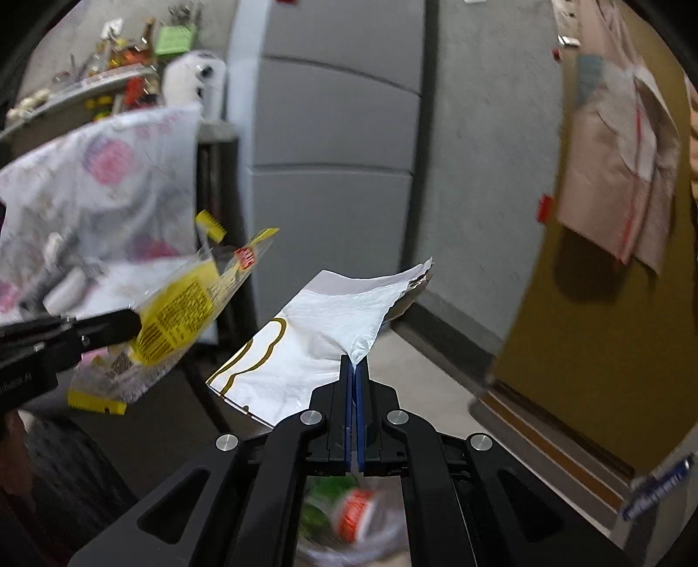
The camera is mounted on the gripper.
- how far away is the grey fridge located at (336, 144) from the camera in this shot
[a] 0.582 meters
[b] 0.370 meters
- a
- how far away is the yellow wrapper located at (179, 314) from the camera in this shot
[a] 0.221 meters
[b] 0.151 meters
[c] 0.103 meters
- b
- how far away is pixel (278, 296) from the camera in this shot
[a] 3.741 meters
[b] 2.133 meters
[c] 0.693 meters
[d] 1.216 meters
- c
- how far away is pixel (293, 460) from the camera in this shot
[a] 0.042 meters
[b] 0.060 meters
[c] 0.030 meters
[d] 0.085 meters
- b
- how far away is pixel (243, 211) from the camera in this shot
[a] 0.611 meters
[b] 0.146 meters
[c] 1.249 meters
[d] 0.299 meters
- a
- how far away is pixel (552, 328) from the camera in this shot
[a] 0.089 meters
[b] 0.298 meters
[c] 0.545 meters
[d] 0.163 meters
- c
